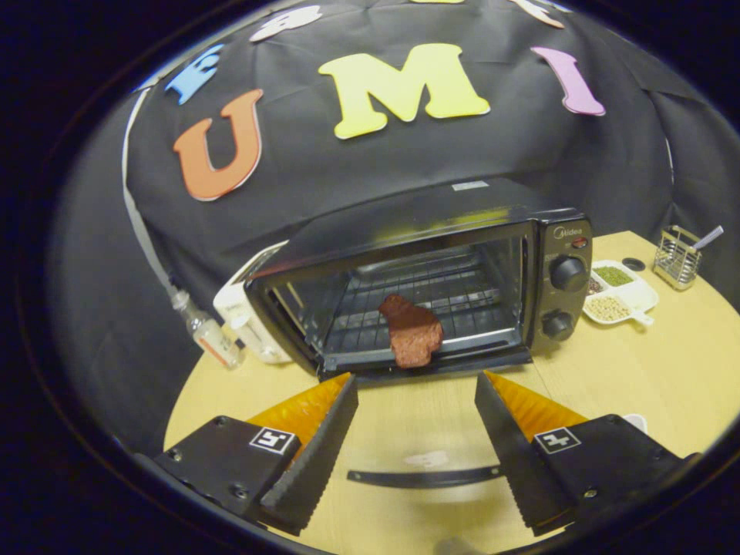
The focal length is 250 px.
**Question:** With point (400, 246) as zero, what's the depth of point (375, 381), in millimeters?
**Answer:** 85

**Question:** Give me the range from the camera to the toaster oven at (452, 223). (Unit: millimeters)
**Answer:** 193

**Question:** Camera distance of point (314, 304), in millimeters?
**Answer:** 315

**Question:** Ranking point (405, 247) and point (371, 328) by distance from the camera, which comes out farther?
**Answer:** point (371, 328)

